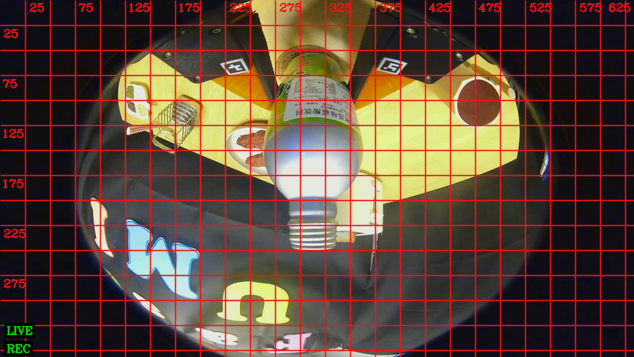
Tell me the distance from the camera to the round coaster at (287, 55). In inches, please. 6 inches.
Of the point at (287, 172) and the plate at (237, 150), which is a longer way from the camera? The plate at (237, 150).
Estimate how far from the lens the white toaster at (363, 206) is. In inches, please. 15 inches.
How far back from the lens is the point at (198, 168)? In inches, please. 19 inches.
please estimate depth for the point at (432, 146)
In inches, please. 12 inches.
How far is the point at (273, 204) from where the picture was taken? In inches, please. 25 inches.
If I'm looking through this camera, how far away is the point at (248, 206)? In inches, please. 22 inches.
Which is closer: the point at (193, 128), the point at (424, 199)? The point at (193, 128).
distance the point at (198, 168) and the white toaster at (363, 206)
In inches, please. 22 inches.
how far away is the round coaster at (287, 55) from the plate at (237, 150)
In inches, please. 11 inches.
